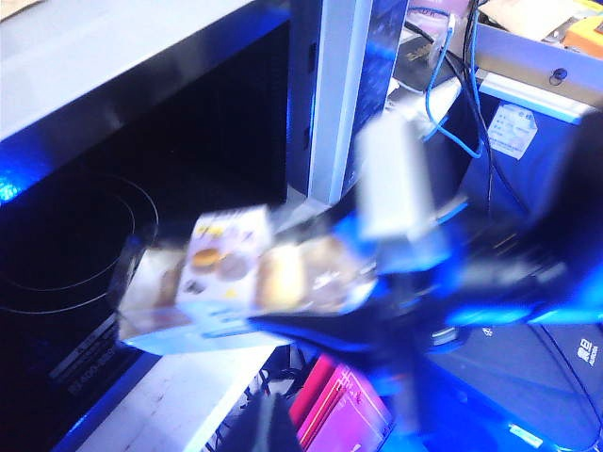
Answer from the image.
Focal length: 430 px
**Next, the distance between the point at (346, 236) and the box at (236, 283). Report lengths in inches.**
Best guess: 2.8 in.

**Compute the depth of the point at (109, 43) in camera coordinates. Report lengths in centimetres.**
Depth: 19.8 cm.

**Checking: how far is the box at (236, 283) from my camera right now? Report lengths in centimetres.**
The box at (236, 283) sits about 22.1 cm away.

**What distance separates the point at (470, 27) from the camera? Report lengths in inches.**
Roughly 26.5 in from the viewpoint.

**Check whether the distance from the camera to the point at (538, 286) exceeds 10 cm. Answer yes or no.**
Yes

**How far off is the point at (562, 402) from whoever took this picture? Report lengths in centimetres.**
61.8 cm.

